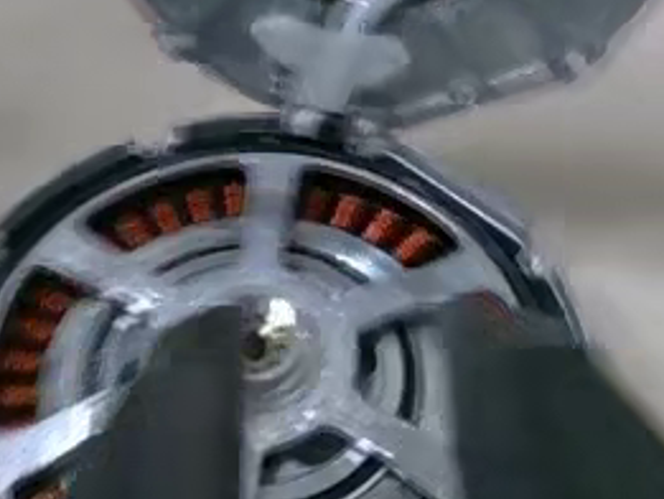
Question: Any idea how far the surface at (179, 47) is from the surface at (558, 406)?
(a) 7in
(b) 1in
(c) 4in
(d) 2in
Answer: (c) 4in

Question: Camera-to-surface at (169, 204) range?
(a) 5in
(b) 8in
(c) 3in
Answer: (a) 5in

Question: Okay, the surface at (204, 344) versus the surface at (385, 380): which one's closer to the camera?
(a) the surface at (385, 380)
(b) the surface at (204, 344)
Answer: (b) the surface at (204, 344)

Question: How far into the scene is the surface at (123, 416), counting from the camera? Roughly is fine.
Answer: 3in

